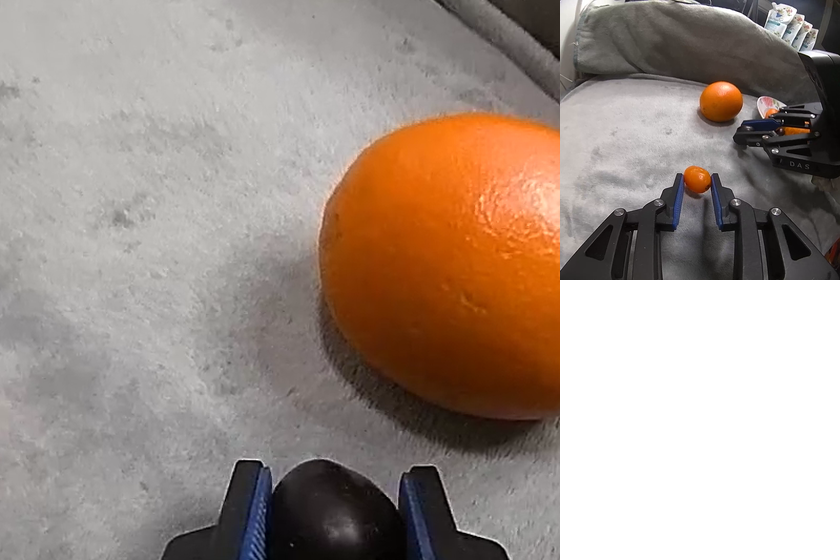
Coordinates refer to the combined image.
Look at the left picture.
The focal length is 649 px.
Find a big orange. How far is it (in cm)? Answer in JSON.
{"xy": [491, 278], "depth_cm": 11.3}
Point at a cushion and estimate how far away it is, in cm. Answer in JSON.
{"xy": [7, 129], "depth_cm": 18.7}
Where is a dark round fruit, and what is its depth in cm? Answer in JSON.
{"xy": [337, 534], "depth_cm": 10.6}
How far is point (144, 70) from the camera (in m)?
0.207
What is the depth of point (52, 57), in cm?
20.8
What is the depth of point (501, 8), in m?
0.243
